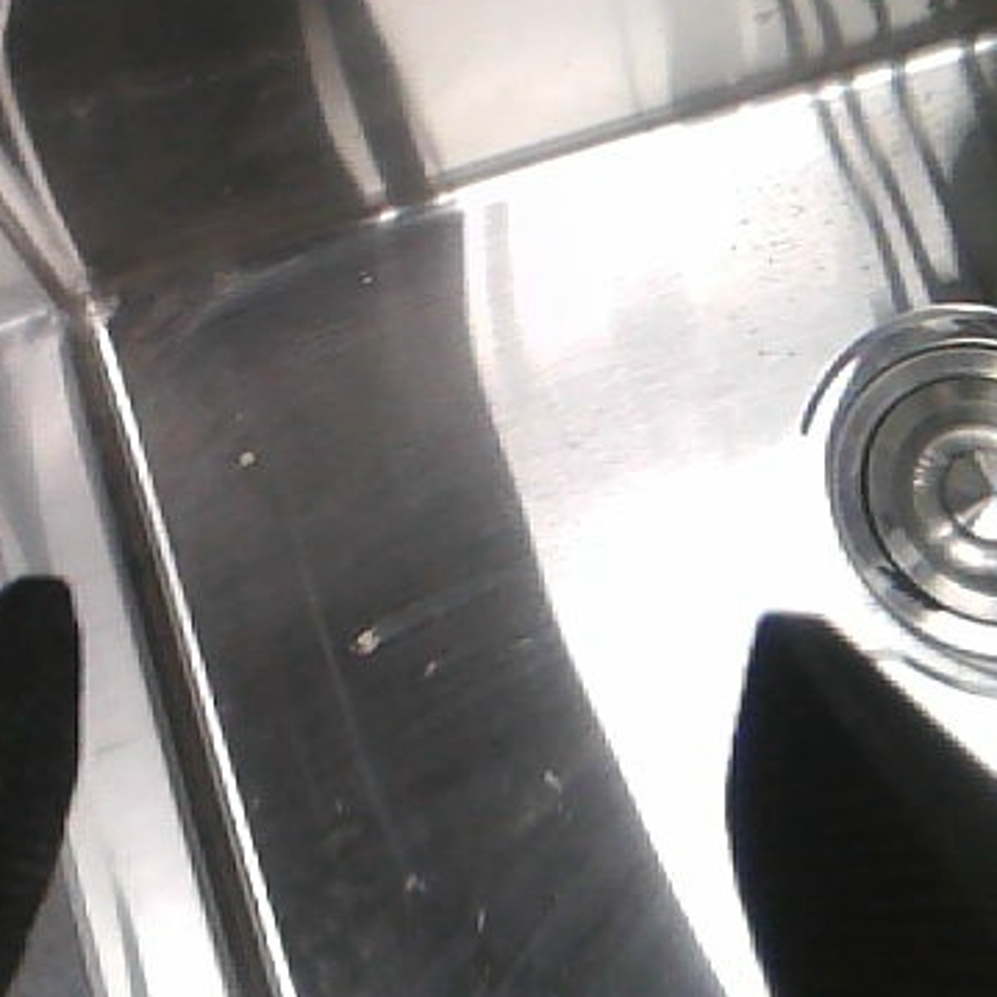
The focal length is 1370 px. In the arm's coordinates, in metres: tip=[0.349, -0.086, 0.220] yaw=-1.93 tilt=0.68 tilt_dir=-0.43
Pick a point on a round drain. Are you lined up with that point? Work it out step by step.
Round drain: pixel (992, 501)
Spot straight below the gripper: (262, 700)
Error right in the image ≈ 0.242 m
Error up in the image ≈ 0.064 m
Image right, in the arm's axes = (cos(yaw), sin(yaw)) = (cos(-1.93), sin(-1.93)) = (-0.352, -0.936)
Image up, in the arm's axes = (-sin(yaw), cos(yaw)) = (0.936, -0.352)
Move = error right × image right + error up × image up = 0.242 × (-0.352, -0.936) + 0.064 × (0.936, -0.352) = (-0.025, -0.249) m
Goal = tip + move = (0.349, -0.086) + (-0.025, -0.249) = (0.324, -0.335) m
Distance to move = √((-0.025)² + (-0.249)²) = 0.250 m
Lined up (within 0.02 m)? 0.250 ≥ 0.02, so no
